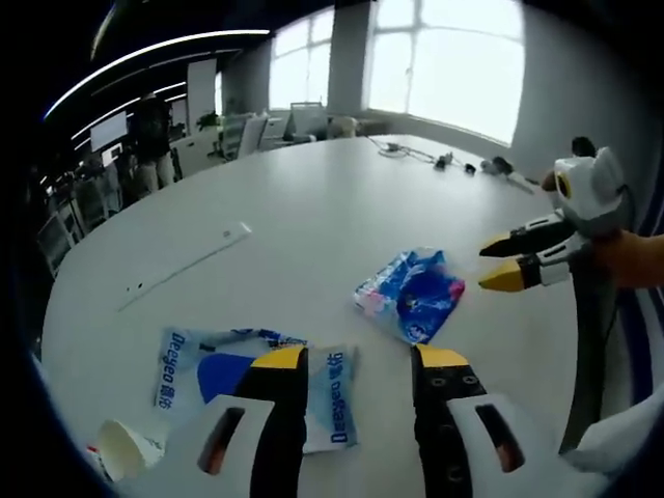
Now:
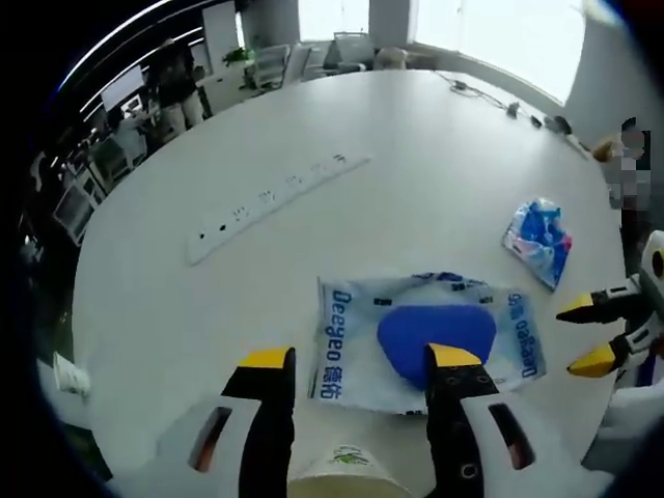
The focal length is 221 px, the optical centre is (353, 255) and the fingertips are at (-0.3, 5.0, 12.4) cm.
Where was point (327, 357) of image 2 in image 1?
[163, 378]
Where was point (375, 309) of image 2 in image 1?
[199, 353]
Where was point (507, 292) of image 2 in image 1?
[329, 351]
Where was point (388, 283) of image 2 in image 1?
[210, 333]
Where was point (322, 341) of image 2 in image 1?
[160, 365]
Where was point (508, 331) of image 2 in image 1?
[323, 391]
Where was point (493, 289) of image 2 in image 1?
[312, 348]
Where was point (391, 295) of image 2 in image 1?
[214, 343]
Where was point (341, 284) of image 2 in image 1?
[180, 330]
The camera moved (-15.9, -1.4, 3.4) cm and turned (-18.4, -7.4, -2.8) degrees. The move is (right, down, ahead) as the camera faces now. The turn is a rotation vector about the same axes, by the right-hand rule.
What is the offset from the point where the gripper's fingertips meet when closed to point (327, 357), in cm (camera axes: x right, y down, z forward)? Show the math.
Same point in image 1: (163, 378)
Lens distortion: too large to triangulate
Depth by eye ≈ 15.5 cm
Right of the camera ≈ -2.0 cm
Down from the camera ≈ 7.8 cm
Offset = (right, down, depth) - fingertips = (-2.0, 7.8, 15.5) - (-0.3, 5.0, 12.4) = (-1.7, 2.8, 3.1) cm
Would closing now pinch that exact spot? no
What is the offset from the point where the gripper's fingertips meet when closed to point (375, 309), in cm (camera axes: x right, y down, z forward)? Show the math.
Same point in image 1: (199, 353)
Lens distortion: too large to triangulate
Depth by eye ≈ 18.2 cm
Right of the camera = (x - centre x) · depth / focal length = (375 - 353) · 18.2 / 221 = 1.8 cm
Down from the camera = (y - centre y) · depth / focal length = (309 - 255) · 18.2 / 221 = 4.4 cm
Offset = (right, down, depth) - fingertips = (1.8, 4.4, 18.2) - (-0.3, 5.0, 12.4) = (2.1, -0.6, 5.8) cm
Would closing now pinch that exact spot? no
